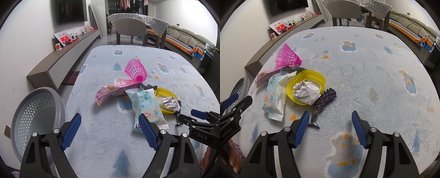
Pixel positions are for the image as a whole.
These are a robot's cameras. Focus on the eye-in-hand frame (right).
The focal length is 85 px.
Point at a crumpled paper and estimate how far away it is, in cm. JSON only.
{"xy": [306, 92], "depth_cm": 12.8}
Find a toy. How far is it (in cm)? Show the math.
Position in the image: (323, 101)
Edges: (311, 125), (331, 88)
Apparent size = √((331 − 311)² + (125 − 88)²) = 42 px
Physical size ≈ 7.1 cm
Depth = focal length × physical size ÷ apparent size = 85 × 7.1 ÷ 42 = 14.4 cm
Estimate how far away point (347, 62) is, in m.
0.197
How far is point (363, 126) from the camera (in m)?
0.081
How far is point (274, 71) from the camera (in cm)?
17.7
